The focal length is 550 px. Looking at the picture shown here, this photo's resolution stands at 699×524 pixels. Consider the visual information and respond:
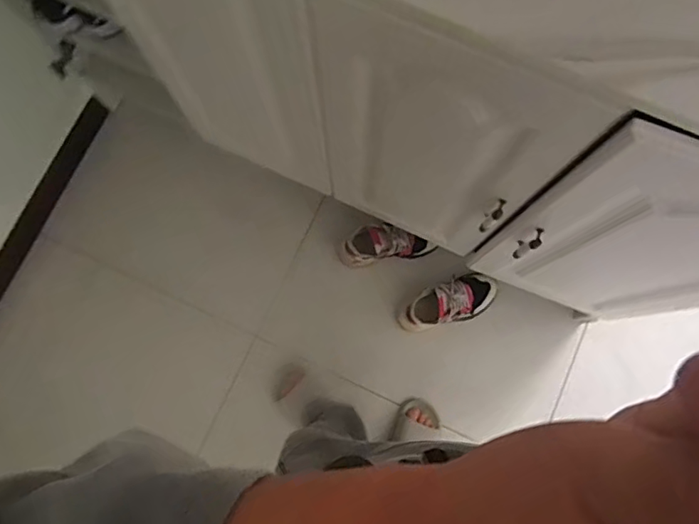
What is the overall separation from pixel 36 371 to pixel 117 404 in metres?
0.23

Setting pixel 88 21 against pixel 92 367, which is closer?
pixel 88 21

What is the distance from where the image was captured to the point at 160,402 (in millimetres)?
1659

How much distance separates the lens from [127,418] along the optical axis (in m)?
1.58

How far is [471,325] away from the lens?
152.2 cm

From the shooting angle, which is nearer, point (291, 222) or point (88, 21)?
point (88, 21)

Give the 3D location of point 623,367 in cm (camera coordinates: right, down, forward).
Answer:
(68.7, 26.3, 137.4)

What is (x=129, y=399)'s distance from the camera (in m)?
1.59

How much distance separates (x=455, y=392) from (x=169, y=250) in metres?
0.95

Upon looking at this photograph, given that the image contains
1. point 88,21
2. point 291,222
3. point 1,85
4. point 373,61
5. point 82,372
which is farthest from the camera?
point 291,222

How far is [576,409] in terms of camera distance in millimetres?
1406

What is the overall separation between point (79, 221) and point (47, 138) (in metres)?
0.23

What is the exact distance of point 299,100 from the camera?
0.86 m

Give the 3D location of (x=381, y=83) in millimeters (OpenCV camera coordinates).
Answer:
(42, -230, 699)

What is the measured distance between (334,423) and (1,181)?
105.9 centimetres

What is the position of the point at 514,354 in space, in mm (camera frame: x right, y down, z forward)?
(444, 248, 1476)

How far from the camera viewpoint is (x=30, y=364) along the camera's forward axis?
1478 mm

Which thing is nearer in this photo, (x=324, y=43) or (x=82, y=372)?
(x=324, y=43)

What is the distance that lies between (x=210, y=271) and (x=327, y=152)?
85.0 cm

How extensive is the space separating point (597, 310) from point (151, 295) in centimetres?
122.4

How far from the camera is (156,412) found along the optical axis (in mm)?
1637

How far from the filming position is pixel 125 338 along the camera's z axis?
5.284 ft

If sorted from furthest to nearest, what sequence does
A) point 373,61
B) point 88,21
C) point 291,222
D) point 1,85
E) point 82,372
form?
point 291,222 > point 82,372 > point 1,85 > point 88,21 > point 373,61
